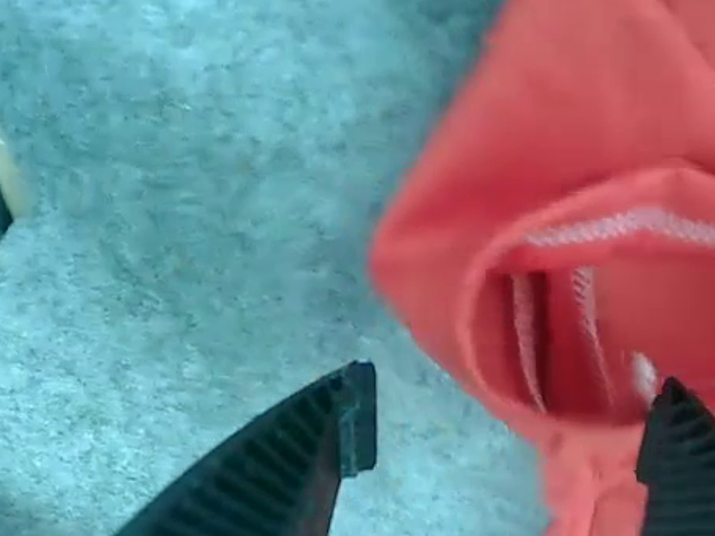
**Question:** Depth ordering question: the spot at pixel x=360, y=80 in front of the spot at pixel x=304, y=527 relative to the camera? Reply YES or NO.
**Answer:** NO

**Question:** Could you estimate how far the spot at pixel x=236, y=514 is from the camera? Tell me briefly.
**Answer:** Looking through the camera, the spot at pixel x=236, y=514 is about 93 mm away.

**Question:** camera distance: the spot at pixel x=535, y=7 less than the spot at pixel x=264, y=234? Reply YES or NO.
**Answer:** YES

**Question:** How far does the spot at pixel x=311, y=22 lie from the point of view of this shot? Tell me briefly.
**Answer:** Looking through the camera, the spot at pixel x=311, y=22 is about 159 mm away.

